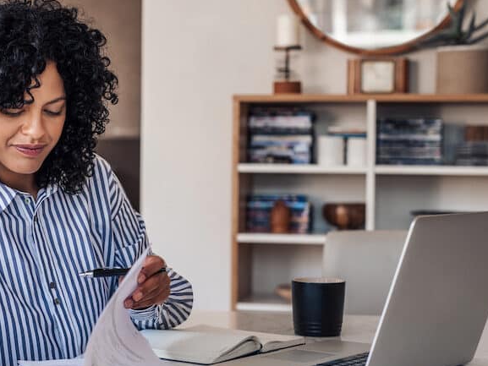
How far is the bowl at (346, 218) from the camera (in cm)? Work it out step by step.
Edge pixels: (322, 216), (365, 216)
Physical size ≈ 15.1 cm
Apparent size = 365 − 322 = 43 px
Focal length ≈ 910 px
Depth = focal length × physical size ÷ apparent size = 910 × 15.1 ÷ 43 = 319.6 cm
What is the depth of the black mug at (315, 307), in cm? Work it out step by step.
Edge pixels: (318, 278), (318, 337)
Physical size ≈ 9.8 cm
Apparent size = 337 − 278 = 59 px
Depth = focal length × physical size ÷ apparent size = 910 × 9.8 ÷ 59 = 151.2 cm
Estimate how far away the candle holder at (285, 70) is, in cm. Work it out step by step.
Edge pixels: (287, 46), (287, 94)
Physical size ≈ 16.8 cm
Apparent size = 94 − 46 = 48 px
Depth = focal length × physical size ÷ apparent size = 910 × 16.8 ÷ 48 = 318.5 cm
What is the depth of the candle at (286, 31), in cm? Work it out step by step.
Edge pixels: (287, 14), (287, 47)
Physical size ≈ 11.7 cm
Apparent size = 47 − 14 = 33 px
Depth = focal length × physical size ÷ apparent size = 910 × 11.7 ÷ 33 = 322.6 cm
